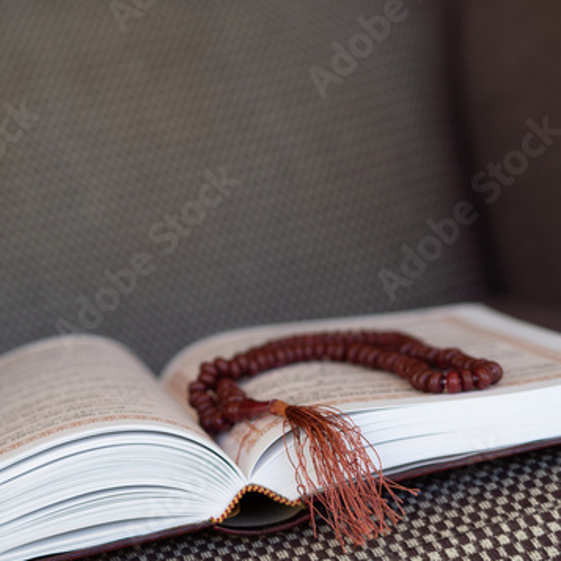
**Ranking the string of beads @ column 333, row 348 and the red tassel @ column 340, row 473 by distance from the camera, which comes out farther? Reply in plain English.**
That's the string of beads.

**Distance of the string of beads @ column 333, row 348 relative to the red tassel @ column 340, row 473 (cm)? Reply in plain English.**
About 12.1 centimetres.

